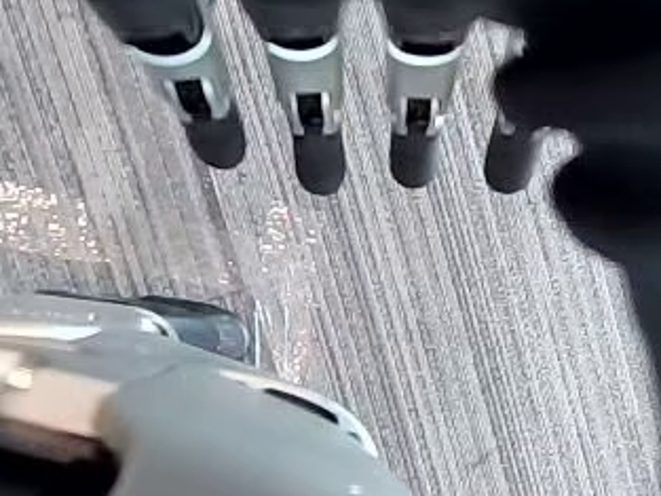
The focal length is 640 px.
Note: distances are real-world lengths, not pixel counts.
As the crow flies, point [351, 123] to point [60, 250] is 29 cm.
The camera depth at point [351, 123] is 63 cm.
Point [300, 372] and point [81, 193] sit about 26 cm from each other.
The z-distance from the camera to point [300, 372] is 62 cm.
